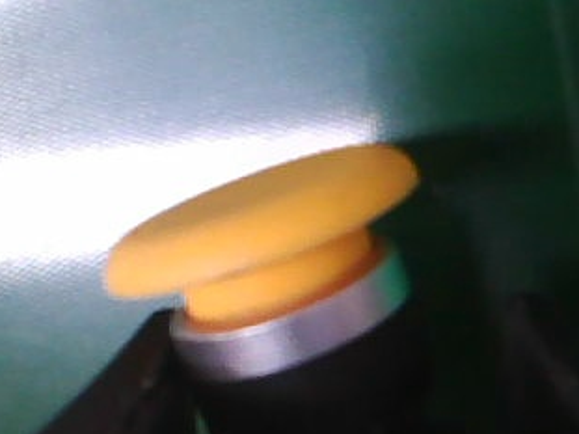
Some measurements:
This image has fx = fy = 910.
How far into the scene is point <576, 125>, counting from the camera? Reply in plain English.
Seen from the camera, point <576, 125> lies at a depth of 0.143 m.
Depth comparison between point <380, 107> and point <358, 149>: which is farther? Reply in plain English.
Between point <380, 107> and point <358, 149>, the one lying at greater depth is point <380, 107>.
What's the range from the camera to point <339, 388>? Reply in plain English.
From the lens, point <339, 388> is about 0.099 m away.
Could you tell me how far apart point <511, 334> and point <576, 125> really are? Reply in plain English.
The distance separating point <511, 334> and point <576, 125> is roughly 0.044 m.
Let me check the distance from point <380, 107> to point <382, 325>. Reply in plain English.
The 3D distance between point <380, 107> and point <382, 325> comes to 0.056 m.
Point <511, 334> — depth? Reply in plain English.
Relative to the camera, point <511, 334> sits at a depth of 0.115 m.
